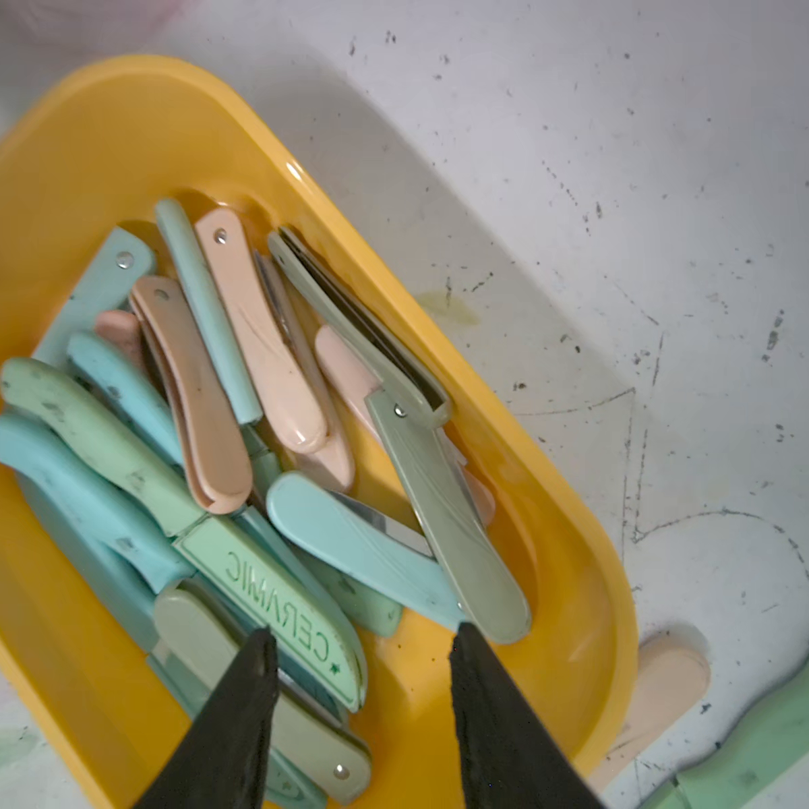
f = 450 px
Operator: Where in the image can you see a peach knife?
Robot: 660,685
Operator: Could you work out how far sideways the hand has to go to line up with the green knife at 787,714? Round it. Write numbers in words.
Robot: Sixteen centimetres to the right
